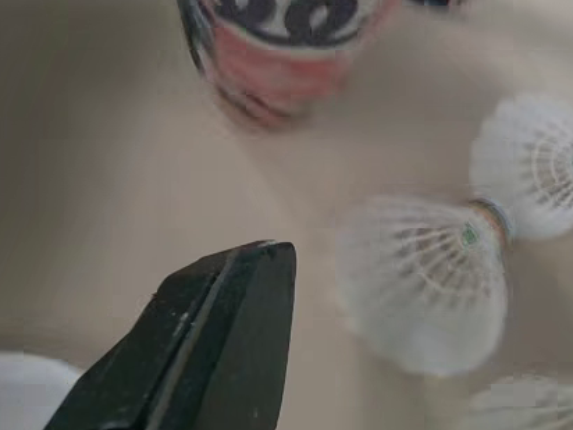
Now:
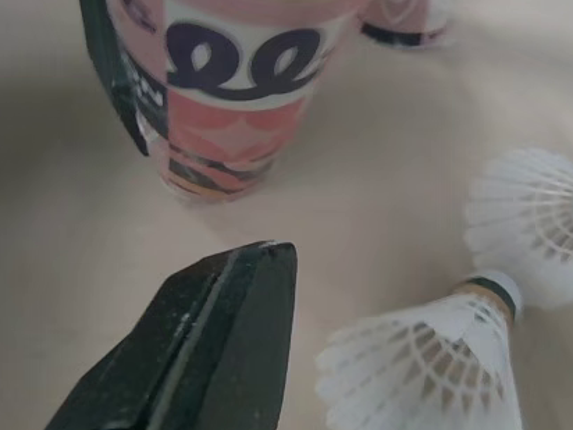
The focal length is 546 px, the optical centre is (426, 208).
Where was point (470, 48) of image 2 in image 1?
[493, 18]
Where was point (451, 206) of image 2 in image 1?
[459, 146]
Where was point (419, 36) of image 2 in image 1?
out of view
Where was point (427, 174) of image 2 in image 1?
[441, 116]
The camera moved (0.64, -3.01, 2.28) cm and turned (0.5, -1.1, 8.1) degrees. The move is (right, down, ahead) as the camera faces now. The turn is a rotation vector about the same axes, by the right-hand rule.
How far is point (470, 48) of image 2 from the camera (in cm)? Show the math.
Match in image 1: (493, 18)
Lens distortion: small
With the camera's turn undone = (493, 18) rotated by (-0.5, 1.1, -8.1) degrees = (476, 15)
Shift in y = 15 − 48 = -33 px
Pixels from centre = 15 − 208 = -193 px
Depth = (focal length × move down − pixels from centre × move ahead) / shift = (546 × (-3.01) − (-193) × 2.28) / (-33) = (-1643.46 − (-440.04)) / (-33) = -1203.42 / (-33) = 36.5 cm
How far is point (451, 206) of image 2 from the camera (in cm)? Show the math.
Match in image 1: (459, 146)
Lens distortion: small
With the camera's turn undone = (459, 146) rotated by (-0.5, 1.1, -8.1) degrees = (461, 146)
Shift in y = 146 − 206 = -60 px
Pixels from centre = 146 − 208 = -62 px
Depth = (focal length × move down − pixels from centre × move ahead) / shift = (546 × (-3.01) − (-62) × 2.28) / (-60) = (-1643.46 − (-141.36)) / (-60) = -1502.1 / (-60) = 25.0 cm
